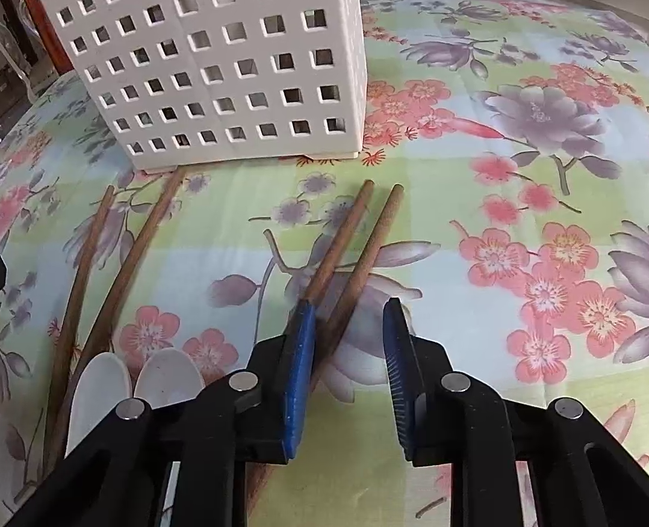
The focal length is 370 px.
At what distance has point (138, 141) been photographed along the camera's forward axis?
185 millimetres

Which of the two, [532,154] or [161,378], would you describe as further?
[532,154]

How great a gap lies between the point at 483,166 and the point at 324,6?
0.350ft

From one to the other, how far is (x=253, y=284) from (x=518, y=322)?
0.106 meters

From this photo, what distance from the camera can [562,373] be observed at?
0.357 ft

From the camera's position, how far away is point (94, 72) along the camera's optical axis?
0.145 meters

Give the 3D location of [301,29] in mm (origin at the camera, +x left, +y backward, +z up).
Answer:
(10, -124, 90)

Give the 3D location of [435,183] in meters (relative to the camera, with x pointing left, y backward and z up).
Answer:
(-0.052, -0.167, 0.037)

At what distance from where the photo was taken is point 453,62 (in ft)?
0.742

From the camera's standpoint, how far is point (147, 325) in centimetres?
15.1

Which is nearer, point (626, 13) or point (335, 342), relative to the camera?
point (335, 342)

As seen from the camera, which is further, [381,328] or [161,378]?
[381,328]

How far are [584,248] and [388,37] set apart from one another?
23.3cm

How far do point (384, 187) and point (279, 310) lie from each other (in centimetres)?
7.5

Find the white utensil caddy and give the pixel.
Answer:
[218,59]

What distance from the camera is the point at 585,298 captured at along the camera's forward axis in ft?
0.397

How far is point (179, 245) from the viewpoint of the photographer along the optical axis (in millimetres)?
174

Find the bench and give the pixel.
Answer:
[614, 198]

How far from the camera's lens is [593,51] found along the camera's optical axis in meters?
0.221
